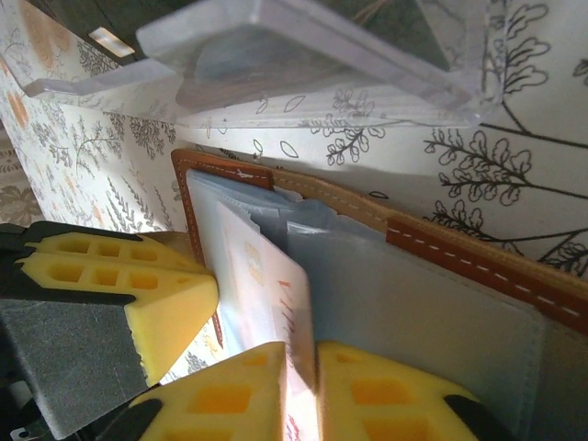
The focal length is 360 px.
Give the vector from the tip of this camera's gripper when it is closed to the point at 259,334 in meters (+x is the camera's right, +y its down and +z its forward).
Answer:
(-0.014, 0.002, 0.026)

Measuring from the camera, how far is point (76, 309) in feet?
0.34

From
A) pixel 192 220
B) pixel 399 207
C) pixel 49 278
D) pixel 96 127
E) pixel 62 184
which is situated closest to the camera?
pixel 399 207

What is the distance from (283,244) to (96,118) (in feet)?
0.54

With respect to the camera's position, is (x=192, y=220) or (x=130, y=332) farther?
(x=192, y=220)

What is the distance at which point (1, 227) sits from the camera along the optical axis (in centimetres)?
12.6

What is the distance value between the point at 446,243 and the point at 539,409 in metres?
0.03

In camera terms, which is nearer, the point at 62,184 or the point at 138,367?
the point at 138,367

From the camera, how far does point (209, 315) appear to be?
14.1cm

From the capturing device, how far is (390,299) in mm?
77

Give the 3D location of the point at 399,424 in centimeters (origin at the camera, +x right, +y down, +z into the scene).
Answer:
(1.7, 3.4, 5.8)

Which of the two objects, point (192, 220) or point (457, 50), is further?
point (192, 220)

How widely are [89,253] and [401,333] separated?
0.11 metres

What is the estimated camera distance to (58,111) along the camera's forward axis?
25.5 cm

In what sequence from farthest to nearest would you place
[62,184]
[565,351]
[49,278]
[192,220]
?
[62,184]
[192,220]
[49,278]
[565,351]

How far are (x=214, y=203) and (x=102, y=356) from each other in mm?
59

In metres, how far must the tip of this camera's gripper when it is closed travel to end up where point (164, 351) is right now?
0.06

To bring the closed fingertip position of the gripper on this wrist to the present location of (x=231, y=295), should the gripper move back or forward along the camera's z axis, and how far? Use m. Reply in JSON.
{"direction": "forward", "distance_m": 0.040}

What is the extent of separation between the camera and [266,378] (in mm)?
70

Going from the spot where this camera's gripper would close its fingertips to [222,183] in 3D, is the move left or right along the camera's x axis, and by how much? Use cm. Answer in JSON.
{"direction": "left", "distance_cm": 2.5}

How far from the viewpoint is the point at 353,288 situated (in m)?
0.09

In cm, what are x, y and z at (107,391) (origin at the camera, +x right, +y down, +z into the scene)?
(-6.2, 5.7, 11.7)

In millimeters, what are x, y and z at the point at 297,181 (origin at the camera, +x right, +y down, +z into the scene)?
(0, -10, 97)

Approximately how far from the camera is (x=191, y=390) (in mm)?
66

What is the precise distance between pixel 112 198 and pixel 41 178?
25.5 cm

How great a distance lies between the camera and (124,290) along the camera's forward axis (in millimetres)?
115
